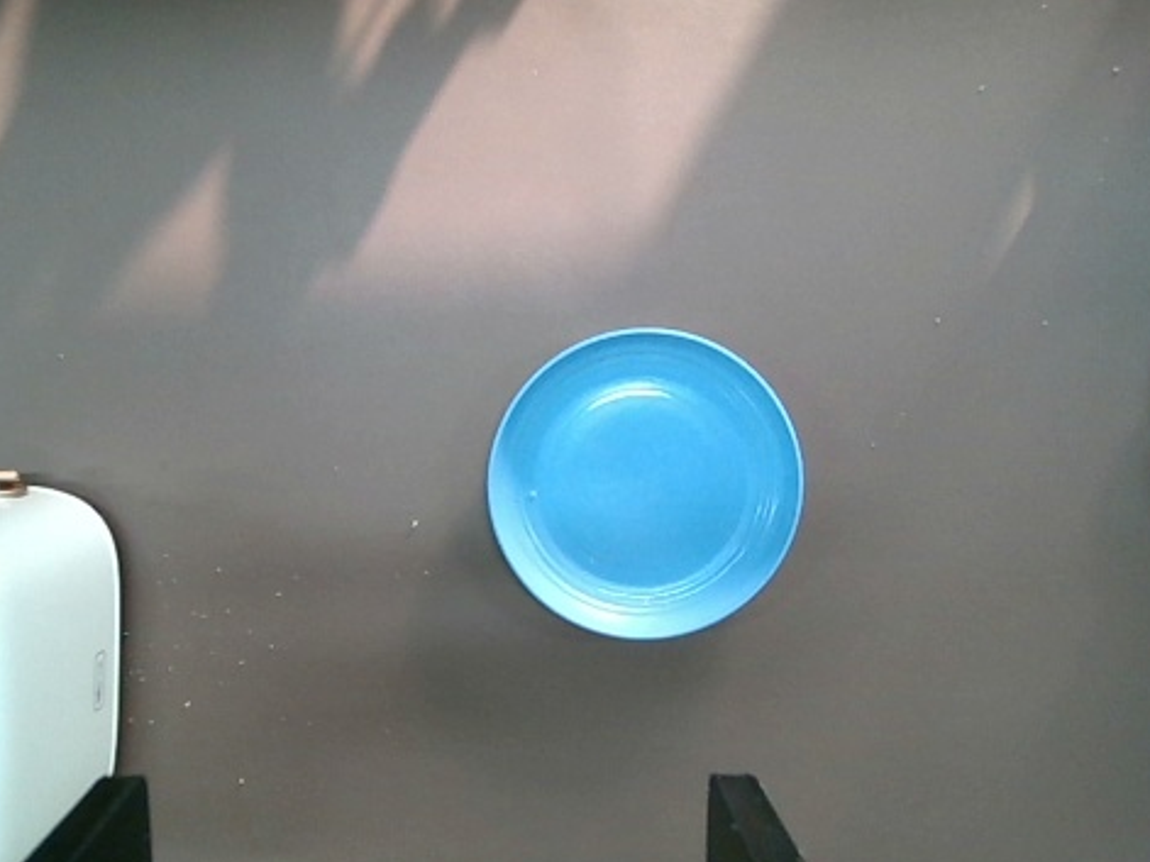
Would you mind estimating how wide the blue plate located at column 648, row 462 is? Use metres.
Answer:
0.198 metres.
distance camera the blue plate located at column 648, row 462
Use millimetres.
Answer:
615 millimetres.
